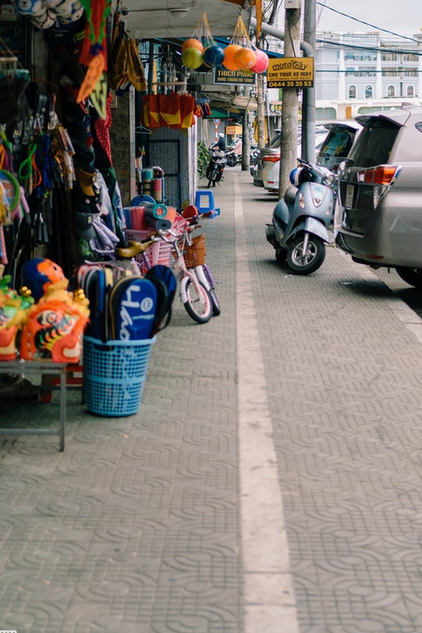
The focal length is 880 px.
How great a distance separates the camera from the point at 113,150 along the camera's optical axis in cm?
1200

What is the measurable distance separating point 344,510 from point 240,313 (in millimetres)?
4700

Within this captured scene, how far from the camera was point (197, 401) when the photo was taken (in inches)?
236

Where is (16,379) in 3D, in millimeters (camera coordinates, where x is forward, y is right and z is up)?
(5862, -1294, -417)

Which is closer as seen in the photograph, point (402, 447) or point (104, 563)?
point (104, 563)

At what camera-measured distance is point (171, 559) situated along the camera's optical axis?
381 centimetres

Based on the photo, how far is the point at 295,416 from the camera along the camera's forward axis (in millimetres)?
5750

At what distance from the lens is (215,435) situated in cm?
534

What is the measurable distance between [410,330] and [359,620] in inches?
205

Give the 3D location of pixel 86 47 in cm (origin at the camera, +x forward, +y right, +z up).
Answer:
(438, -62, 135)

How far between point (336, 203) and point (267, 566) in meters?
7.64

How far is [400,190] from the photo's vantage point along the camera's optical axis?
908cm

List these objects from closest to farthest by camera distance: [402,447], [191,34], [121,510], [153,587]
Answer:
[153,587] → [121,510] → [402,447] → [191,34]

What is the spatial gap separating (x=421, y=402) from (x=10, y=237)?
309cm

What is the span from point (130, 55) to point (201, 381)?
3.39m

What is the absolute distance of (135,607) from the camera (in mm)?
3424

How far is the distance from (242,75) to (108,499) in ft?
47.6

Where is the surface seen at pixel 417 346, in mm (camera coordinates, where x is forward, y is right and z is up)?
(7632, 1795, -261)

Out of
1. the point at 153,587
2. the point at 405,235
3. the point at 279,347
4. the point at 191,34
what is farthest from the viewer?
the point at 191,34

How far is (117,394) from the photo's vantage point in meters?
5.55

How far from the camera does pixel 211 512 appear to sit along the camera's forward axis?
4276 millimetres

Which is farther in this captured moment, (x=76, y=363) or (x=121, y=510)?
(x=76, y=363)

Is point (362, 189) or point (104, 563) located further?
point (362, 189)
